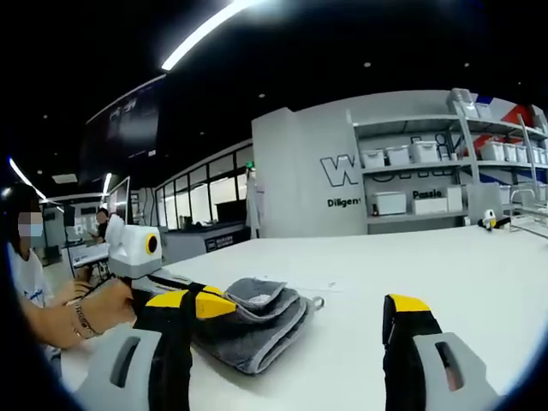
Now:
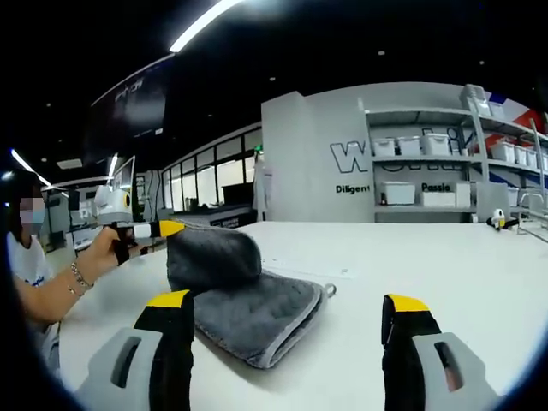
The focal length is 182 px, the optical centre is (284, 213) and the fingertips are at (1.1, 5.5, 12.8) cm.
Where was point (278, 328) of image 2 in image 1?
[265, 337]
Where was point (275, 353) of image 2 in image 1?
[262, 360]
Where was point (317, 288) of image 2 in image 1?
[303, 301]
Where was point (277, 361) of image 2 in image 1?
[265, 368]
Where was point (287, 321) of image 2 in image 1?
[273, 331]
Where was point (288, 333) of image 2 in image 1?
[274, 342]
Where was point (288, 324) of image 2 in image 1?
[274, 334]
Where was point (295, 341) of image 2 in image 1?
[282, 349]
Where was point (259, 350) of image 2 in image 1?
[247, 357]
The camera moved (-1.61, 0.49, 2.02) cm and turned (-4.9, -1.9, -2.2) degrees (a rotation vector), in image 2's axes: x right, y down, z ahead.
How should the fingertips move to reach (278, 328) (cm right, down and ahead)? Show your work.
Match in image 1: (265, 337)
Lens distortion: too large to triangulate
Depth by eye: about 17.7 cm
Right of the camera: about -0.7 cm
Down from the camera: about 13.0 cm
From the fingertips = (right, down, depth) - fingertips = (-0.7, 13.0, 17.7) - (1.1, 5.5, 12.8) = (-1.8, 7.5, 4.9) cm
Is that point where the fingertips would close? no
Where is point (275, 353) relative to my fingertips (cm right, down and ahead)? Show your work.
Match in image 1: (262, 360)
Lens distortion: too large to triangulate
Depth by eye: about 15.4 cm
Right of the camera: about -1.0 cm
Down from the camera: about 15.1 cm
From the fingertips = (right, down, depth) - fingertips = (-1.0, 15.1, 15.4) - (1.1, 5.5, 12.8) = (-2.1, 9.6, 2.6) cm
Is that point where the fingertips would close? no
